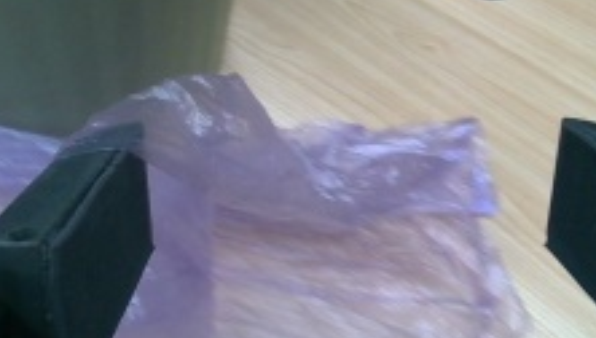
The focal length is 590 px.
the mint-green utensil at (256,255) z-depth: Not in the image.
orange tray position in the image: No orange tray in view.
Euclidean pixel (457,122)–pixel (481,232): 0.067m.
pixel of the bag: (296,232)
